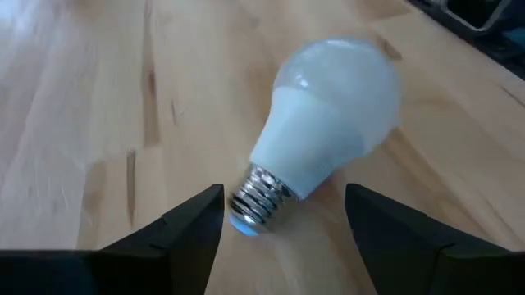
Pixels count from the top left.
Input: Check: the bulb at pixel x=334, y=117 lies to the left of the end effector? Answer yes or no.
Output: no
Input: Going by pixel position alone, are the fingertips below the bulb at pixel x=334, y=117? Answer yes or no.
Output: yes
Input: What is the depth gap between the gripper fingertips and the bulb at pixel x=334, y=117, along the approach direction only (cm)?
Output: roughly 0.8 cm
